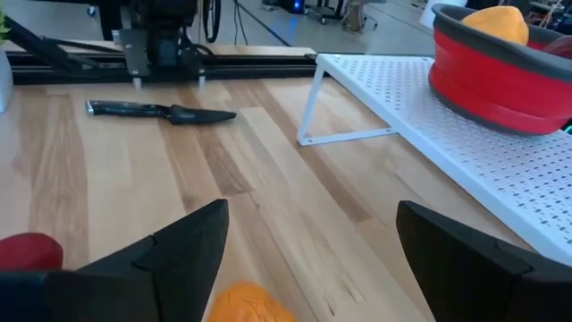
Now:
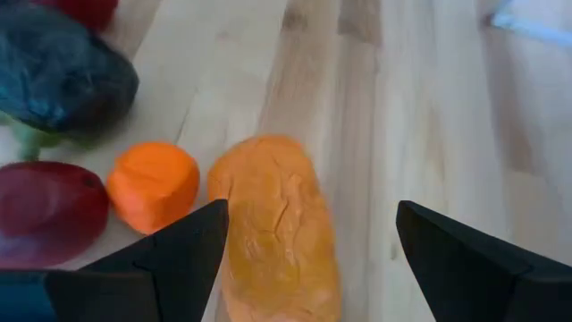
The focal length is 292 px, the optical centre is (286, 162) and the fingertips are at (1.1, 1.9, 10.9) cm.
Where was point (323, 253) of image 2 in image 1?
out of view
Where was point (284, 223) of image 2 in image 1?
out of view
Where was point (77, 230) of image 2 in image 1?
out of view
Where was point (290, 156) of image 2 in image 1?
[249, 292]
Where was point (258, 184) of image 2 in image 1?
[242, 319]
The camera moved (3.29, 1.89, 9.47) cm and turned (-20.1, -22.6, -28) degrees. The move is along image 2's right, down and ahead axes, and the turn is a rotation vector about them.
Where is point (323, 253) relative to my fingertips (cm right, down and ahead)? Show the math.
Match in image 1: out of view, so can't triangulate
Depth by eye ≈ 11.5 cm
Right of the camera = (x - centre x) * depth / focal length = (323 - 286) * 11.5 / 292 = 1.5 cm
Down from the camera = (y - centre y) * depth / focal length = (253 - 162) * 11.5 / 292 = 3.6 cm
Offset = (right, down, depth) - fingertips = (1.5, 3.6, 11.5) - (1.1, 1.9, 10.9) = (0.4, 1.7, 0.6) cm
If I closed now, would that point be between the fingertips? no
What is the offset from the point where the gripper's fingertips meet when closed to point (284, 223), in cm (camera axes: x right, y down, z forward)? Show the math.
Match in image 1: out of view, so can't triangulate
Depth by eye ≈ 11.3 cm
Right of the camera = (x - centre x) * depth / focal length = (284 - 286) * 11.3 / 292 = -0.1 cm
Down from the camera = (y - centre y) * depth / focal length = (223 - 162) * 11.3 / 292 = 2.4 cm
Offset = (right, down, depth) - fingertips = (-0.1, 2.4, 11.3) - (1.1, 1.9, 10.9) = (-1.2, 0.5, 0.4) cm
If I closed now, would that point be between the fingertips? yes
